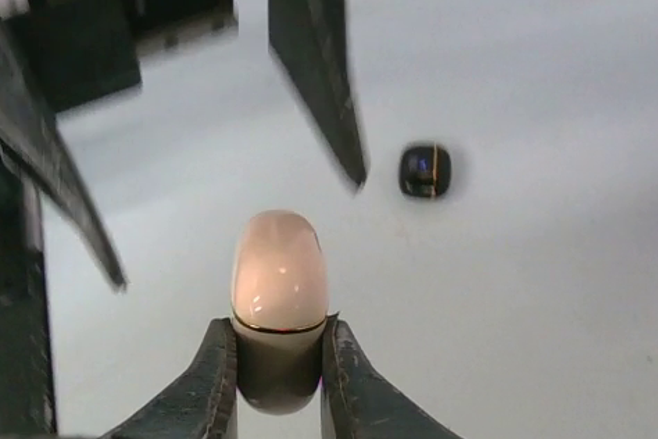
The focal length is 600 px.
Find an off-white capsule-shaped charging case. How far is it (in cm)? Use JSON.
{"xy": [281, 271], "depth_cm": 13.1}
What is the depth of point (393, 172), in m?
0.537
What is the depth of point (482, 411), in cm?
44.4
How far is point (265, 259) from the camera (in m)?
0.133
